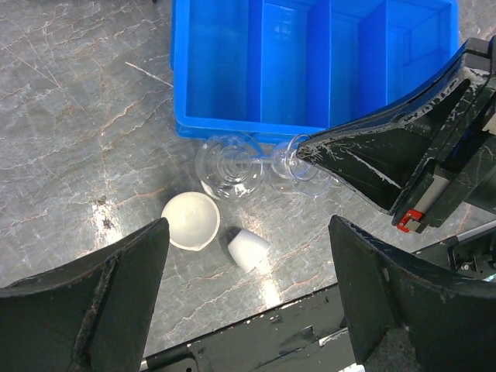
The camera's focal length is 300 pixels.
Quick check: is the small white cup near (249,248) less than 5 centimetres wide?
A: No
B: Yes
B
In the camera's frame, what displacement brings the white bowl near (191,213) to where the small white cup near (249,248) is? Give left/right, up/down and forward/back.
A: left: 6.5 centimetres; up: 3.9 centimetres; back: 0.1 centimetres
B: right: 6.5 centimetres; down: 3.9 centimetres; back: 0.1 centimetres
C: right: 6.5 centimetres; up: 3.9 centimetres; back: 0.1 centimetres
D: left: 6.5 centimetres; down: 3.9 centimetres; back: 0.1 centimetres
B
